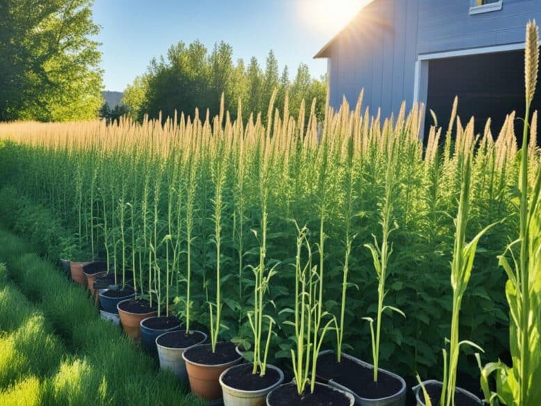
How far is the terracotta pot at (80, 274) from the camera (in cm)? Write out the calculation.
Edges: (79, 261), (79, 284)
Real span ≈ 29.8 cm
Apparent span = 284 − 261 = 23 px
Focal length ≈ 540 px
Distance = focal length × real span / apparent span = 540 × 29.8 / 23 = 699.7 cm
